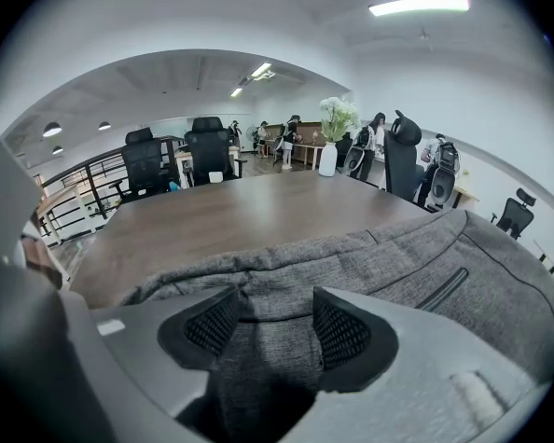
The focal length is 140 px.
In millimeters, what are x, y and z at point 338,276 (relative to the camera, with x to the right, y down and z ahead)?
(57, 51, 120)

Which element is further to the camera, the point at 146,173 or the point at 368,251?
the point at 146,173

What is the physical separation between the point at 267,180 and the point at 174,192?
28.1cm

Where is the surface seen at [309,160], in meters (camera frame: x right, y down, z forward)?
(1.023, -1.919, 4.196)

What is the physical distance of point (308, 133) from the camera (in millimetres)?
3753

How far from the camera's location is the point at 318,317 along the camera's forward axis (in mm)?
82

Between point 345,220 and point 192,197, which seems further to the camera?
point 192,197

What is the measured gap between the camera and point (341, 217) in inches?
10.02

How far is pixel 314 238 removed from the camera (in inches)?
7.98

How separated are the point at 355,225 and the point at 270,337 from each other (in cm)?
21.8

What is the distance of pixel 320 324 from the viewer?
0.08 m

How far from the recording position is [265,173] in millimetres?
3345

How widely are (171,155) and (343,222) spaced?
2074 millimetres

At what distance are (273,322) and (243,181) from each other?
0.40 m

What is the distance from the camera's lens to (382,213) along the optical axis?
0.28m

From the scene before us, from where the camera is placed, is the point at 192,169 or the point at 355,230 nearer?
the point at 355,230

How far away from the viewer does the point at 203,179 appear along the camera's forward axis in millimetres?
1400

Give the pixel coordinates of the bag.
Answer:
[444, 256]
